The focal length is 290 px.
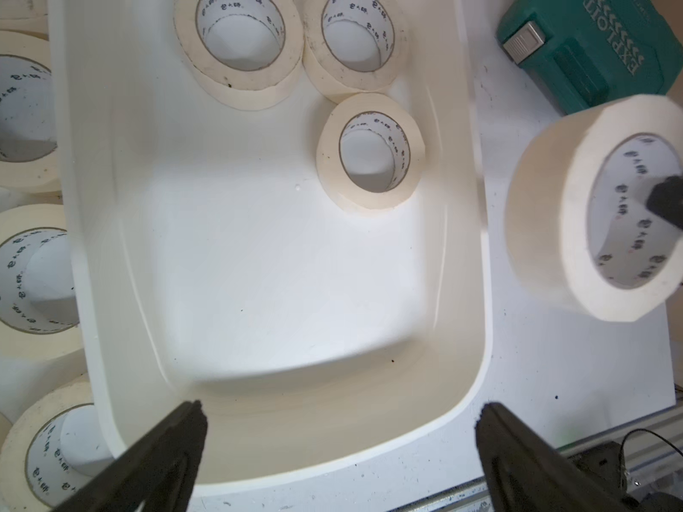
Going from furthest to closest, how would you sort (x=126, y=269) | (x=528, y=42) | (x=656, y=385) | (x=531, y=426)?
(x=656, y=385)
(x=531, y=426)
(x=528, y=42)
(x=126, y=269)

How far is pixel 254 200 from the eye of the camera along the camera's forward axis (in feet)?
0.991

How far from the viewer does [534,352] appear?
0.394 meters

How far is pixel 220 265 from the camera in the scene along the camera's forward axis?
29.3 cm

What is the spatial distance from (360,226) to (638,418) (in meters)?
0.527

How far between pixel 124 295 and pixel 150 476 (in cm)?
20.1

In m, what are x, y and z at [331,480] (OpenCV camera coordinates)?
(-0.011, 0.234, 0.320)

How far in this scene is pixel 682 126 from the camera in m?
0.165

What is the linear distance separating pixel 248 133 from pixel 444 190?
0.221 meters

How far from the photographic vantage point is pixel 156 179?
0.915 ft

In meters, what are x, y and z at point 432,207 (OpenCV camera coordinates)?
(0.109, -0.055, 0.342)

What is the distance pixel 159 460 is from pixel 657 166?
0.276 m

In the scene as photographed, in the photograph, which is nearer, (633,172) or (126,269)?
(633,172)

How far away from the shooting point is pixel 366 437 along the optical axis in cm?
24.8

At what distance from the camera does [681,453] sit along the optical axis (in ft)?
1.469

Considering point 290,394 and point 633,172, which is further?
point 290,394

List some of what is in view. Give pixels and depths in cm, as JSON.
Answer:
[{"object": "teal case", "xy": [591, 49], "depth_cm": 36.4}]

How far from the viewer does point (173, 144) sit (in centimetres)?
28.4
